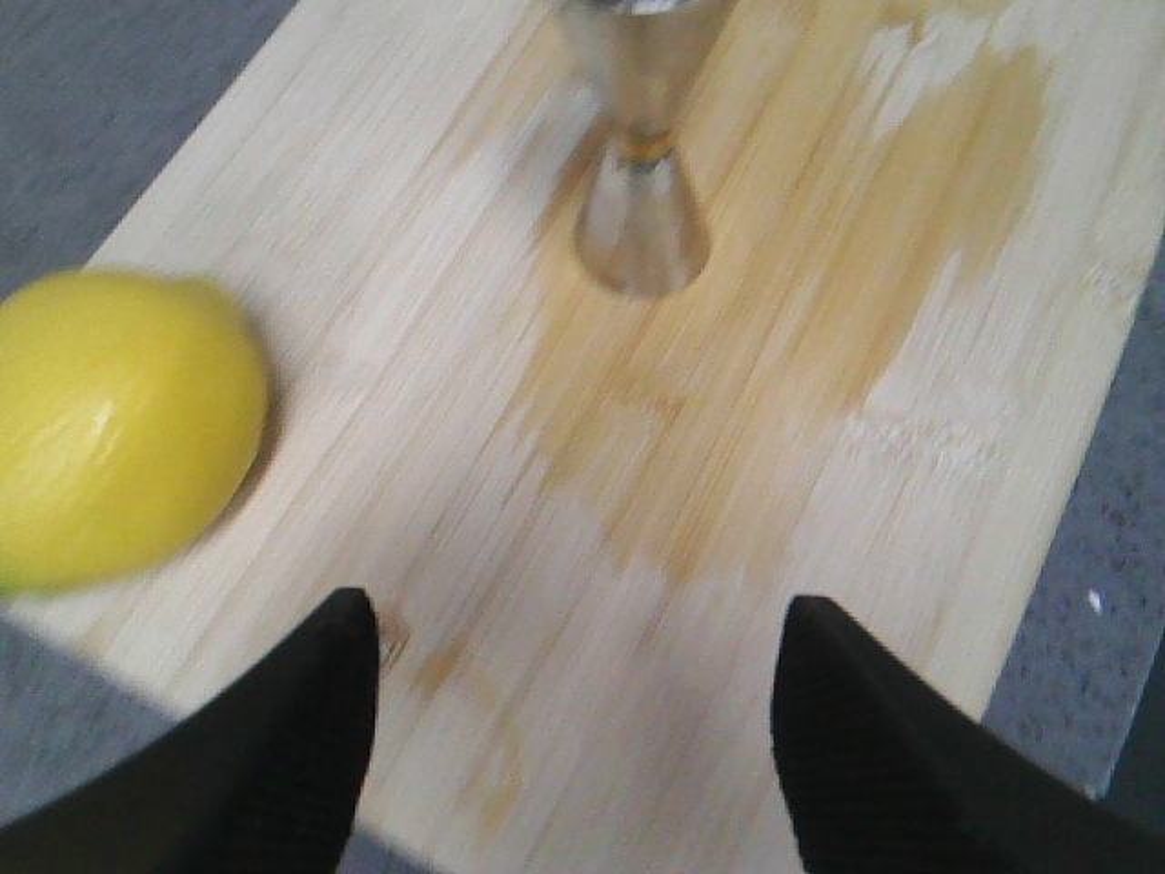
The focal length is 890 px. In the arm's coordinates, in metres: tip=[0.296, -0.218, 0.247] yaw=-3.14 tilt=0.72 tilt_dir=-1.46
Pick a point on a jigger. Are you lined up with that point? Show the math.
Jigger: pixel (641, 50)
Spot straight below the gripper: (605, 695)
Error right in the image ≈ 0.008 m
Error up in the image ≈ 0.119 m
Image right, in the arm's axes = (cos(yaw), sin(yaw)) = (cos(-3.14), sin(-3.14)) = (-1.000, -0.002)
Image up, in the arm's axes = (-sin(yaw), cos(yaw)) = (0.002, -1.000)
Move = error right × image right + error up × image up = 0.008 × (-1.000, -0.002) + 0.119 × (0.002, -1.000) = (-0.008, -0.119) m
Goal = tip + move = (0.296, -0.218) + (-0.008, -0.119) = (0.288, -0.337) m
Distance to move = √((-0.008)² + (-0.119)²) = 0.119 m
Lined up (within 0.02 m)? 0.119 ≥ 0.02, so no
